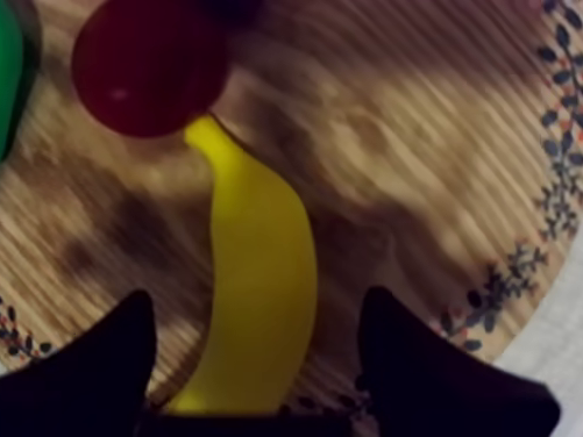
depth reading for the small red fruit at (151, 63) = 11.4 cm
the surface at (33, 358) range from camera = 17.7 cm
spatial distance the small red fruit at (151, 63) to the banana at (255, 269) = 6.6 cm
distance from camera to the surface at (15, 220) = 16.9 cm
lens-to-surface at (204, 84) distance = 13.3 cm
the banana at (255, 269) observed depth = 13.2 cm
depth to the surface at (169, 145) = 15.9 cm
